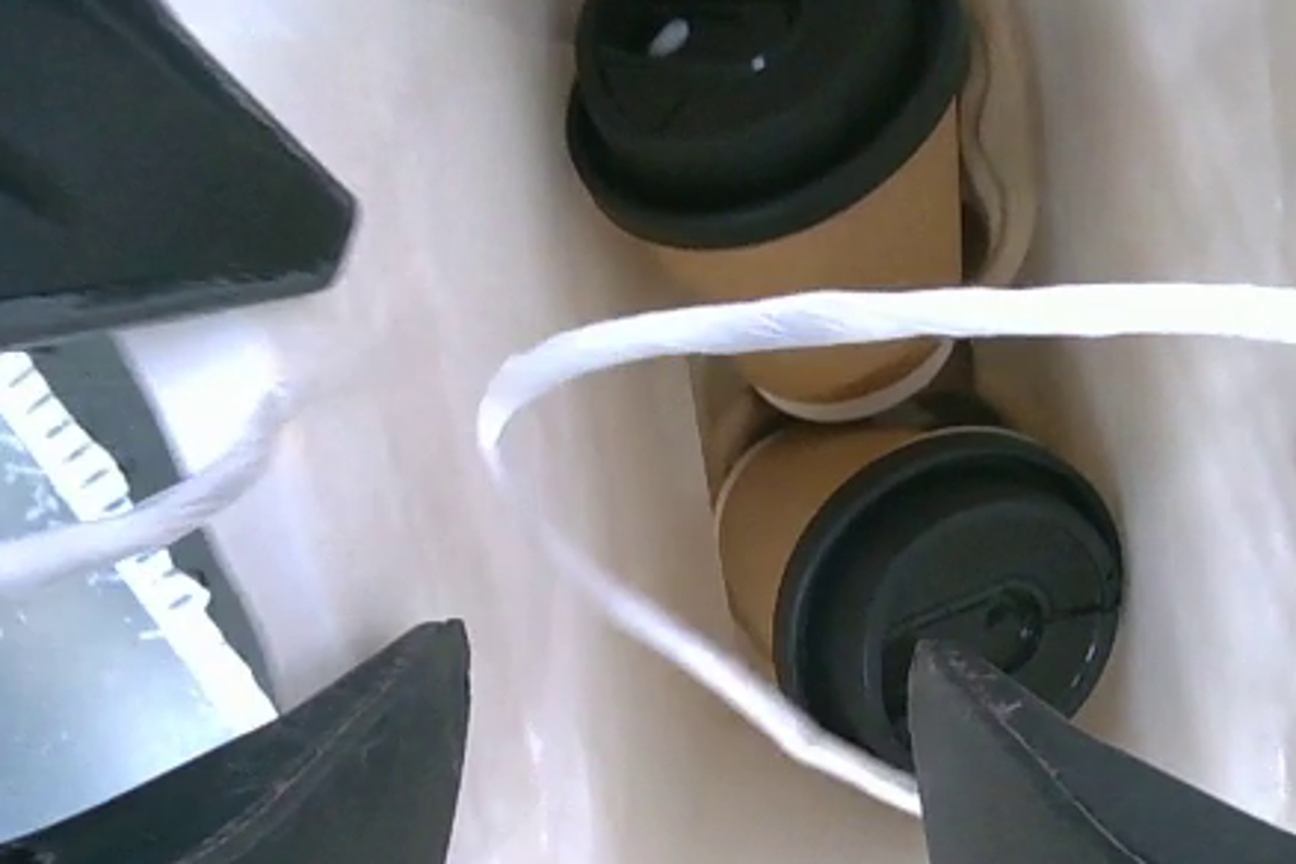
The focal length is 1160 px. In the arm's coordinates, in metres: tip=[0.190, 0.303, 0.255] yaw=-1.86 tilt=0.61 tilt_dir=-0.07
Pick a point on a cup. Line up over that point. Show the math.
Cup: at (776, 48)
Going straight down, the gripper lands at: (793, 411)
Offset right in the image ~ 0.000 m
Offset up in the image ~ 0.084 m
Image right, in the arm's axes = (cos(yaw), sin(yaw)) = (cos(-1.86), sin(-1.86)) = (-0.285, -0.958)
Image up, in the arm's axes = (-sin(yaw), cos(yaw)) = (0.958, -0.285)
Move = offset right * image right + offset up * image up = 0.000 * (-0.285, -0.958) + 0.084 * (0.958, -0.285) = (0.080, -0.024) m
Target = tip + move = (0.190, 0.303) + (0.080, -0.024) = (0.270, 0.279) m
Distance to move = sqrt(0.080**2 + (-0.024)**2) = 0.084 m
Lined up before the move (within 0.02 m)? 0.084 >= 0.02, so no
